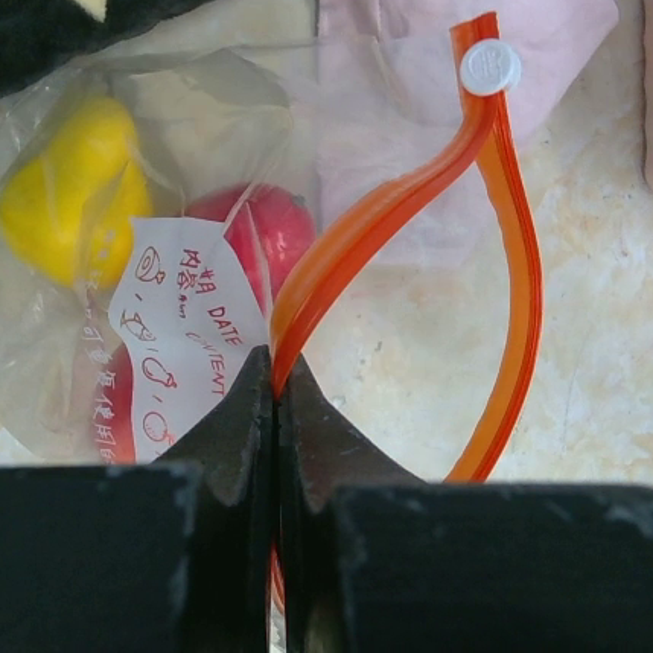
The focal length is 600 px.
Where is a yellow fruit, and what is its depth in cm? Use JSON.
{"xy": [66, 207], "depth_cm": 27.1}
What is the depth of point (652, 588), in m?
0.030
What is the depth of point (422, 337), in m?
0.382
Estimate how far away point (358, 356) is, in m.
0.372
